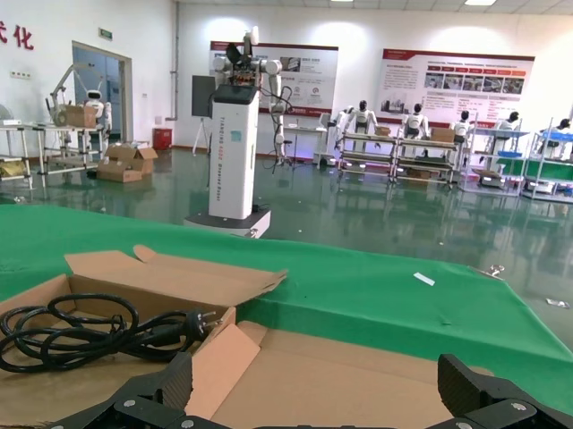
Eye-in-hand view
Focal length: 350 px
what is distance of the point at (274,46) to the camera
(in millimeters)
6221 millimeters
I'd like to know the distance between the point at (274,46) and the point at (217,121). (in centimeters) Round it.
444 centimeters
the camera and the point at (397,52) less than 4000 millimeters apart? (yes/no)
no
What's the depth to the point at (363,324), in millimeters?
488 millimeters
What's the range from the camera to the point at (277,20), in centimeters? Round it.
617 centimeters
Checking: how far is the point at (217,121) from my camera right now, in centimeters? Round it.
248 centimeters
